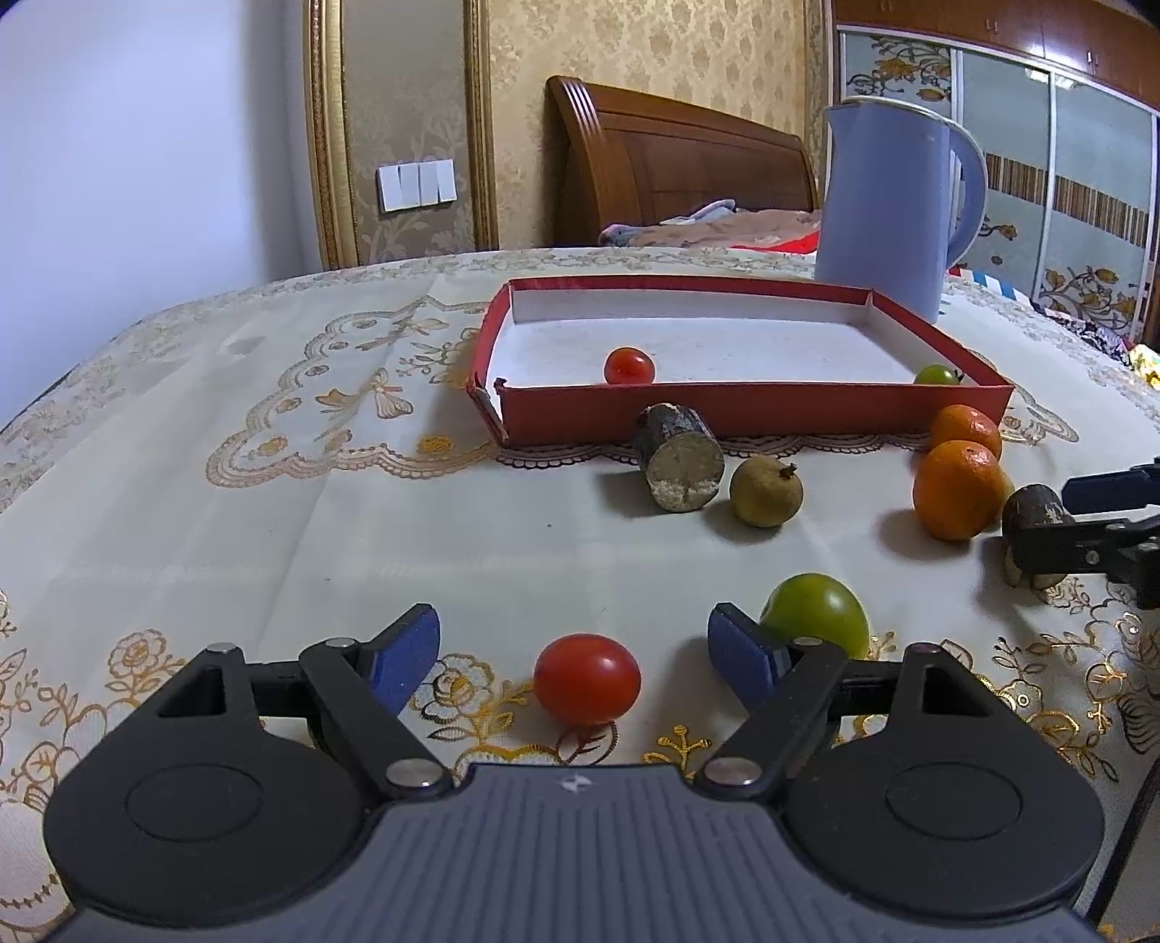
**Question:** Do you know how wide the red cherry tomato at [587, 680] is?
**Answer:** 27 millimeters

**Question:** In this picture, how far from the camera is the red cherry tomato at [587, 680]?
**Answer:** 129 millimeters

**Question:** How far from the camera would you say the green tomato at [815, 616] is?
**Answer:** 136 millimeters

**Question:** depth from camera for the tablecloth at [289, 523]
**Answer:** 213 millimeters

